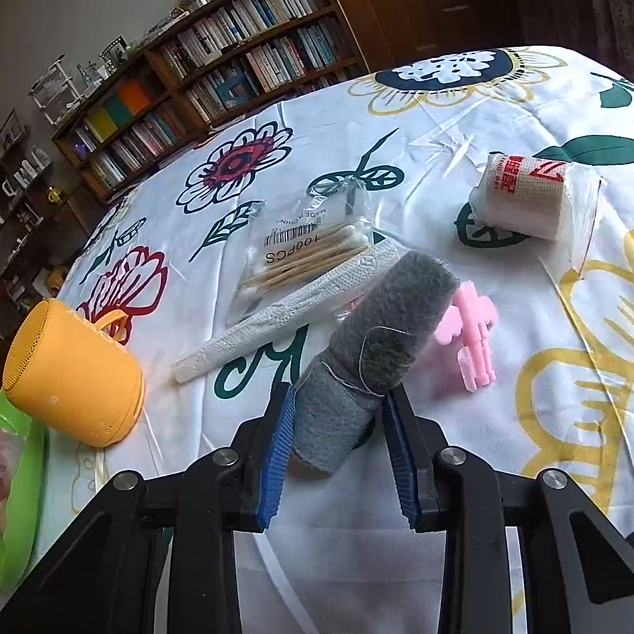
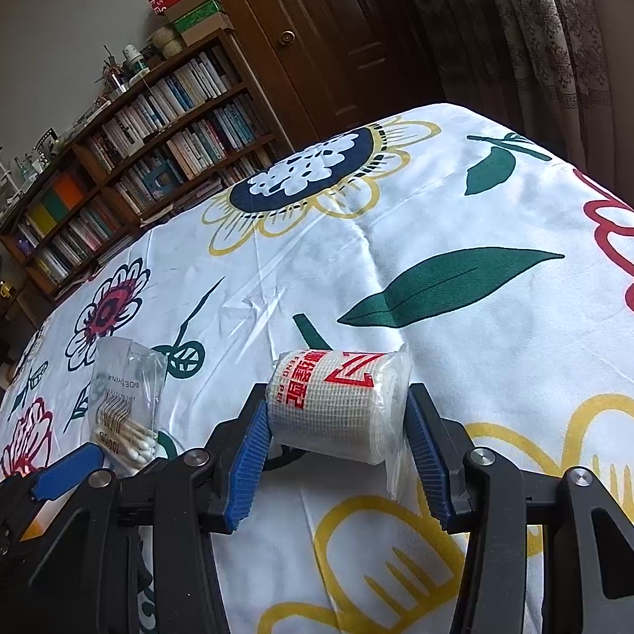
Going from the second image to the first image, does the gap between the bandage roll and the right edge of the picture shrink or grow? Shrink
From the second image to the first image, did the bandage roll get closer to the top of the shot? Yes
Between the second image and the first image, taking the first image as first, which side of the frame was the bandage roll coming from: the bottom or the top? The top
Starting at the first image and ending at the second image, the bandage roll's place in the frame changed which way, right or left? Left
